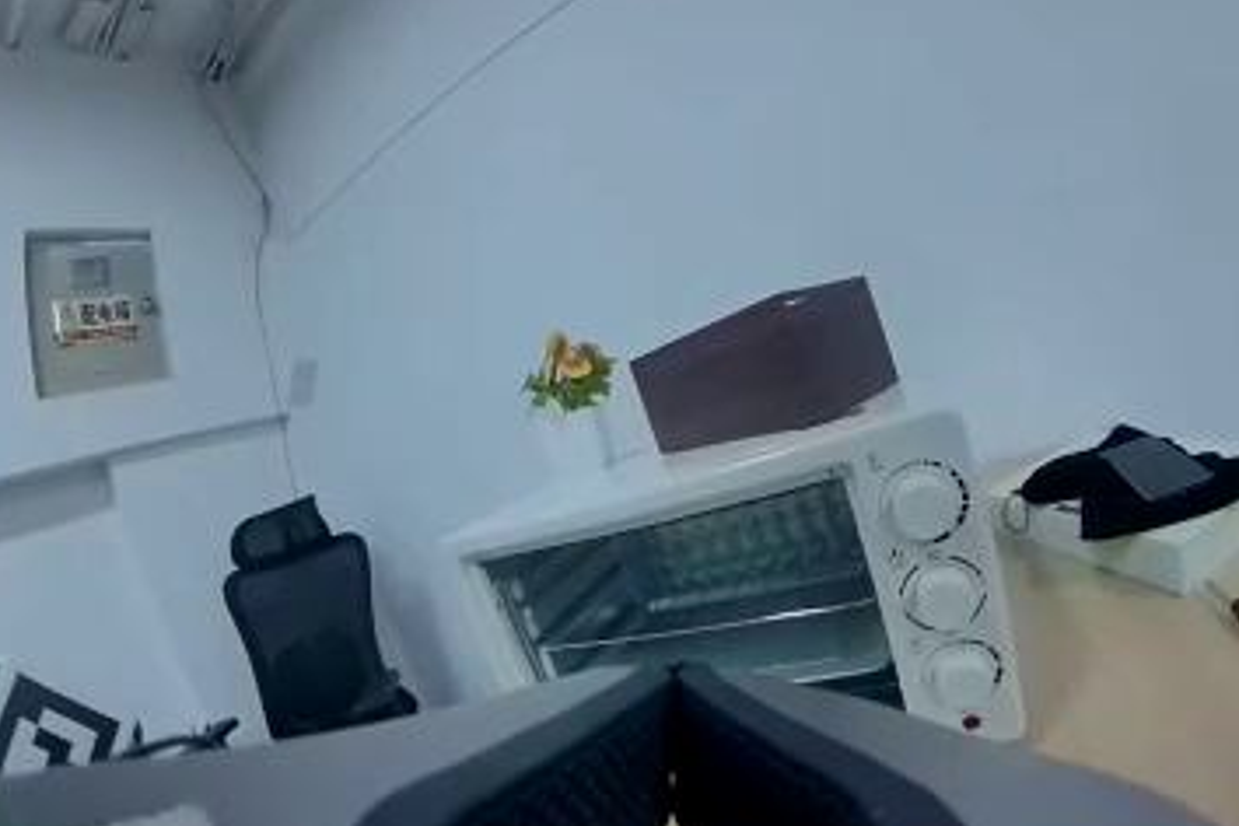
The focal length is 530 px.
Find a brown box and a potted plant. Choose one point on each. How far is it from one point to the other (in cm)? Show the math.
Brown box: at (796, 358), depth ~ 36.5 cm
Potted plant: at (568, 390), depth ~ 55.6 cm
Difference in the image plane ~ 20.3 cm
Depth difference = 55.6 - 36.5 = 19.1 cm
Straight-line distance = sqrt(difference in the image plane**2 + depth difference**2) = sqrt(20.3**2 + 19.1**2) = 27.9 cm
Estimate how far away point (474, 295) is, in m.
1.379
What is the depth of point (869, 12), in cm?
92.3
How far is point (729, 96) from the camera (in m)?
1.058
